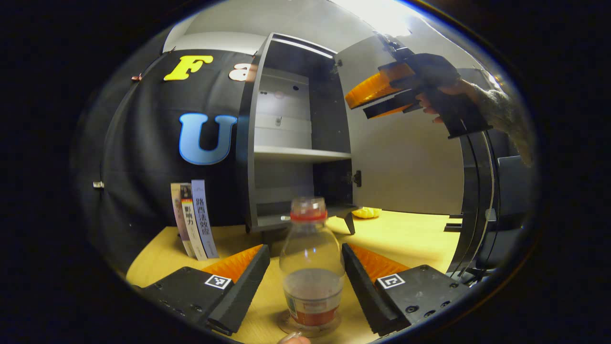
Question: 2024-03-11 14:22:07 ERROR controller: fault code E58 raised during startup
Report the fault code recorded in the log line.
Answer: The fault code recorded is E58.

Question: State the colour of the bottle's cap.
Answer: The bottle's cap is red.

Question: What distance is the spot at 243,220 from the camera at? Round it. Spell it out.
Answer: seventy-three centimetres

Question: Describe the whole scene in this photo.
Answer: A fisheye view shows a gripper's two jaws on either side of a plastic bottle standing on a light wooden table. Behind it is an open cabinet with a shelf, next to a dark cloth decorated with colourful letters and a few upright books. On the right, a hand holds another dark device with orange parts.

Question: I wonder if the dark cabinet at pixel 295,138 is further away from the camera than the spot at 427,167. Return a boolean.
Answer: true

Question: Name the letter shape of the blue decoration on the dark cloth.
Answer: A letter U

